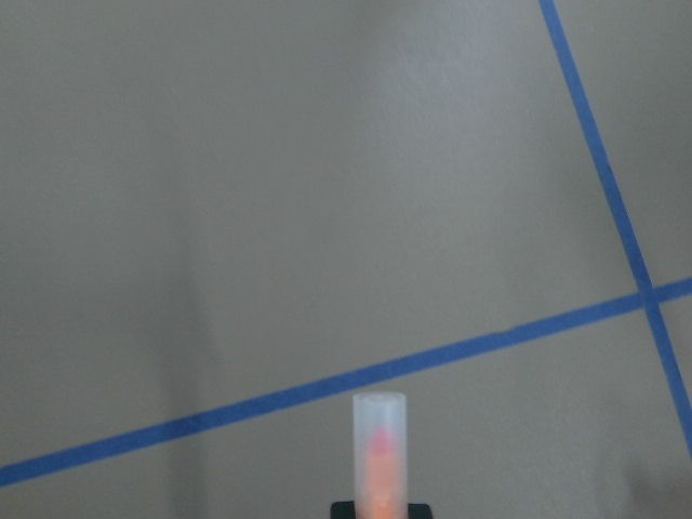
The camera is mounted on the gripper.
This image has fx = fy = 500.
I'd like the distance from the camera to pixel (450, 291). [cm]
About 30.0 cm.

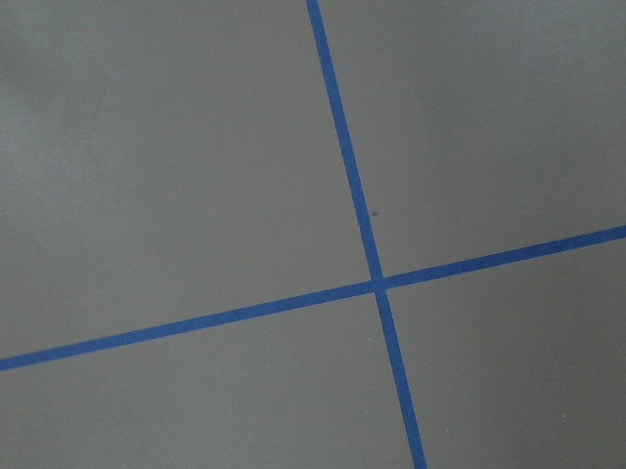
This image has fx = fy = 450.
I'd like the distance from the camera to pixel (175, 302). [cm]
About 38.9 cm.

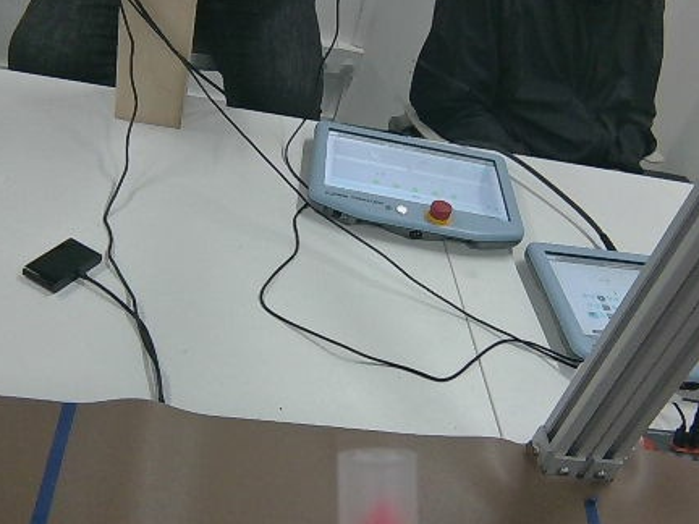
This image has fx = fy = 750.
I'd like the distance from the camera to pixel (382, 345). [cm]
About 82.7 cm.

